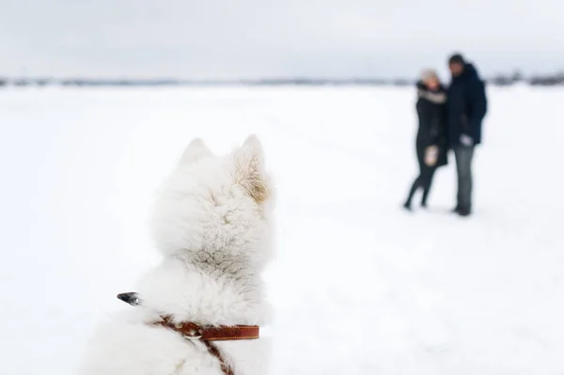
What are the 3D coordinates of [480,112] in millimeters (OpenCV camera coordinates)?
(3190, -1207, 7613)

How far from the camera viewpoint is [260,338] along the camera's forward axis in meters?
2.22

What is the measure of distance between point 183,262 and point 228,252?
201 millimetres

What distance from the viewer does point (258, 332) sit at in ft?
7.11

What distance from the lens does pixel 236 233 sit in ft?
6.87

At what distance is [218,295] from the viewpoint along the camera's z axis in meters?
2.05

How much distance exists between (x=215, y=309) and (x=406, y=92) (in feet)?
175

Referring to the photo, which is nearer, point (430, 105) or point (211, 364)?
point (211, 364)

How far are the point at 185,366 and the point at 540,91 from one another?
46.9 metres

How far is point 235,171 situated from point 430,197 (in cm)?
833

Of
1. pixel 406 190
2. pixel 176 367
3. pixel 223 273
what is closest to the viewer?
pixel 176 367

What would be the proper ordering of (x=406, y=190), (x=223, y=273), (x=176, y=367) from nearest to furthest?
(x=176, y=367) < (x=223, y=273) < (x=406, y=190)

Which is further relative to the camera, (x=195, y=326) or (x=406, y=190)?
(x=406, y=190)

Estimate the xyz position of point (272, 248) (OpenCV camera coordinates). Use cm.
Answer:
(-5, 29, 226)

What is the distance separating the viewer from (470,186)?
26.2ft

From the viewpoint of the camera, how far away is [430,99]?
7.92m

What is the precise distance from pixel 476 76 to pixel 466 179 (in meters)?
1.67

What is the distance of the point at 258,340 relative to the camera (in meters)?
2.18

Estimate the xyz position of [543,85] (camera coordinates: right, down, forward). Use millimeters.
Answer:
(37761, -14779, 68438)

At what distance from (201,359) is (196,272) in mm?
371

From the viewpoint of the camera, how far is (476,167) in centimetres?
1345

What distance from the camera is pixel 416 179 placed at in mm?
8320
